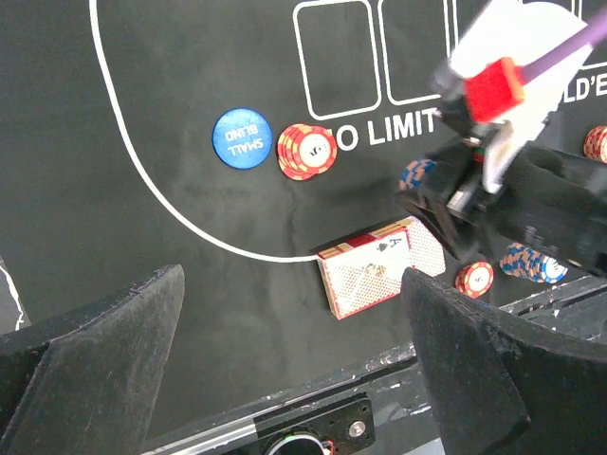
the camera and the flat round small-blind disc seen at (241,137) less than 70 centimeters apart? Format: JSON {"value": true}
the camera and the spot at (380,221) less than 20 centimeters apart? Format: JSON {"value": false}
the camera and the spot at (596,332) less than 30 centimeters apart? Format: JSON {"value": false}
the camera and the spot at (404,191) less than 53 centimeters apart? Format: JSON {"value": true}
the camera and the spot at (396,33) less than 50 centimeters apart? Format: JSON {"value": true}
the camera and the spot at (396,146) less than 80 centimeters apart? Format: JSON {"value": true}
